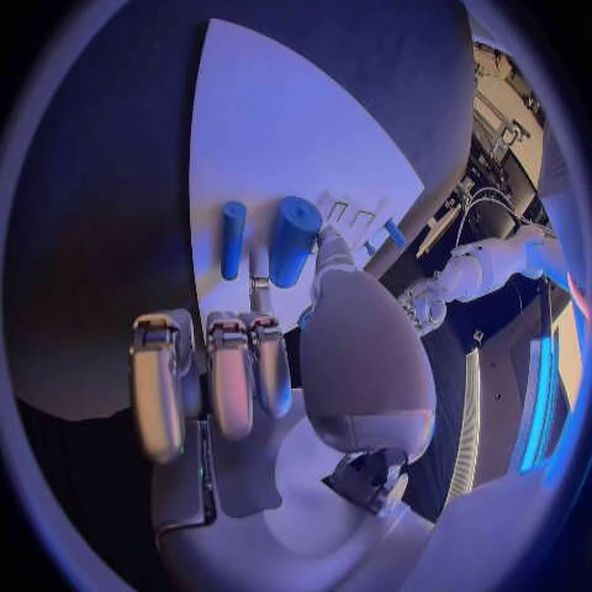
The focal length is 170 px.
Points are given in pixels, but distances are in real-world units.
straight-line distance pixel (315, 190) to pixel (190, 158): 0.10m
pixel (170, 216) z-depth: 0.08m
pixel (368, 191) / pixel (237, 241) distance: 0.16m
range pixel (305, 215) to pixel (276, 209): 0.02m
